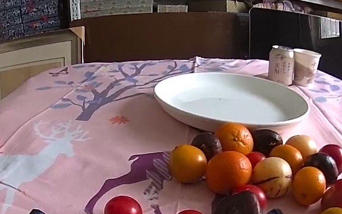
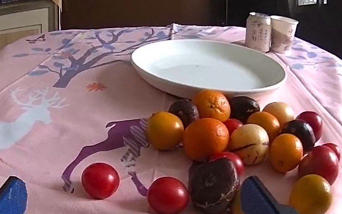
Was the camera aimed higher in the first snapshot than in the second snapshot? yes
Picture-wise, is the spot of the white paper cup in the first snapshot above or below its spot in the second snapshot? below
